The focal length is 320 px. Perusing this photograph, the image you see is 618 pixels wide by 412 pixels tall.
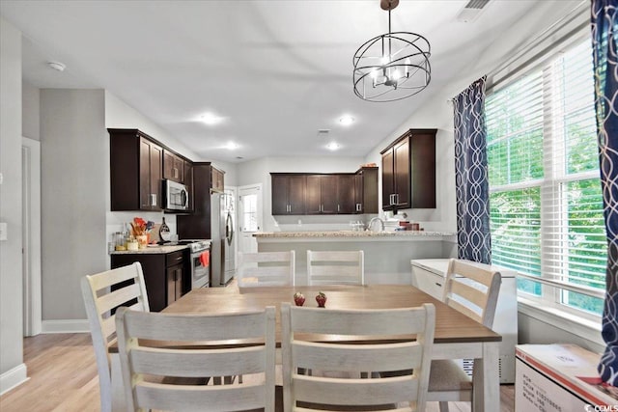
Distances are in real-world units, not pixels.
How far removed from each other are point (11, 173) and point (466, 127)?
3730 millimetres

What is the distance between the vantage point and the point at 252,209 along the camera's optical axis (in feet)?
25.3

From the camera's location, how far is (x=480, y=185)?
2682mm

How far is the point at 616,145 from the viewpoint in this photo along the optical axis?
1411 mm

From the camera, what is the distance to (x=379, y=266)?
3.55 meters

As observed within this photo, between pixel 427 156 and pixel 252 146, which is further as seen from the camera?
pixel 252 146

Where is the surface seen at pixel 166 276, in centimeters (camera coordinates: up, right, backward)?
(-82, -165, -367)

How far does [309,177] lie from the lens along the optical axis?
23.4ft

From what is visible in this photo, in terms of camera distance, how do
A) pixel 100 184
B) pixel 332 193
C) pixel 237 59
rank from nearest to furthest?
1. pixel 237 59
2. pixel 100 184
3. pixel 332 193

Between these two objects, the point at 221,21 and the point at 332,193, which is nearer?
the point at 221,21

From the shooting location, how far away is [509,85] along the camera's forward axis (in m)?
2.56

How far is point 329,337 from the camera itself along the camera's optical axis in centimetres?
119

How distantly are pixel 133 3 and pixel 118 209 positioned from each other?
7.64 feet

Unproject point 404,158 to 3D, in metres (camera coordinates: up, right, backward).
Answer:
(0.59, 1.18, -3.92)

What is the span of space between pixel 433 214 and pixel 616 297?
243 centimetres

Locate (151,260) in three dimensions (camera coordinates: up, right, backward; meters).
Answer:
(-0.63, -1.82, -3.63)

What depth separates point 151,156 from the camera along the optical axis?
4016mm

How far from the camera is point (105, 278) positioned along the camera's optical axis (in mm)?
1475

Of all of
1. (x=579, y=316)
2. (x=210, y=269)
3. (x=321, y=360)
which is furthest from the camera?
(x=210, y=269)

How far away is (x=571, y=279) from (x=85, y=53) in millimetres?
4122

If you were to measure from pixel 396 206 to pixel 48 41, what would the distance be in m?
3.90

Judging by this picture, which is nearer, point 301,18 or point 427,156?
point 301,18

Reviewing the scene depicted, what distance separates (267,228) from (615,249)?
633 centimetres
